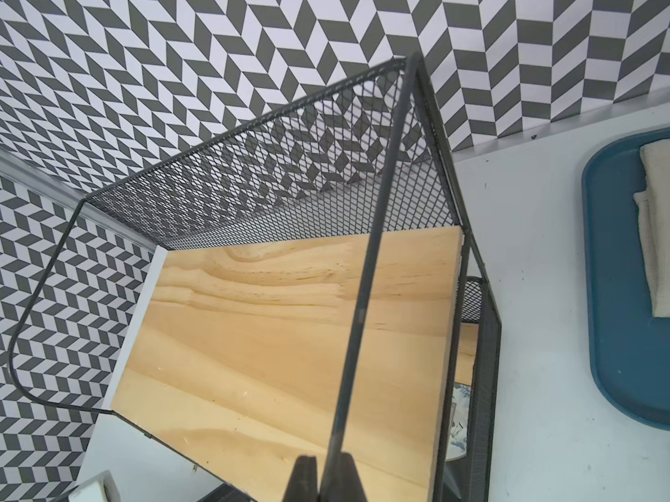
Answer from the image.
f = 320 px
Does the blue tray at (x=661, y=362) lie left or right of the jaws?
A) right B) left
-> A
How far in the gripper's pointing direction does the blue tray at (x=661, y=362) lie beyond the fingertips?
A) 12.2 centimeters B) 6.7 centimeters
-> A
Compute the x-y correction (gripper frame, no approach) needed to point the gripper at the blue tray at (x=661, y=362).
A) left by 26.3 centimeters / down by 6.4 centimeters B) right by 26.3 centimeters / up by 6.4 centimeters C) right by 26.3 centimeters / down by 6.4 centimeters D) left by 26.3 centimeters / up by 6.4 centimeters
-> C
